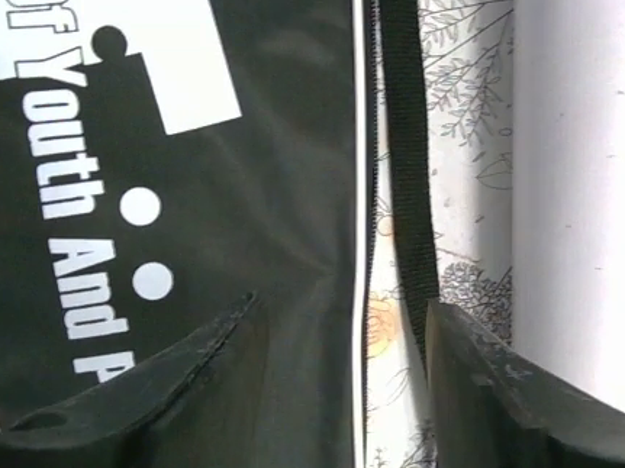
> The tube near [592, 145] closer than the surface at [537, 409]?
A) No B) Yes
A
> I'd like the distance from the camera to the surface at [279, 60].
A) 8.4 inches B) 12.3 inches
A
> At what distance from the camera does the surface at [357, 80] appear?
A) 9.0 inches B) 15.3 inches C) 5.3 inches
A
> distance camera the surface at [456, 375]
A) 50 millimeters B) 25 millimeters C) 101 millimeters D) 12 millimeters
C
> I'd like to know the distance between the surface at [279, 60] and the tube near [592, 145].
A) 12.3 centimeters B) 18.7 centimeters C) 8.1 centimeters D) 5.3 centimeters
A
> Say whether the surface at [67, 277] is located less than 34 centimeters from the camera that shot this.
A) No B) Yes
B
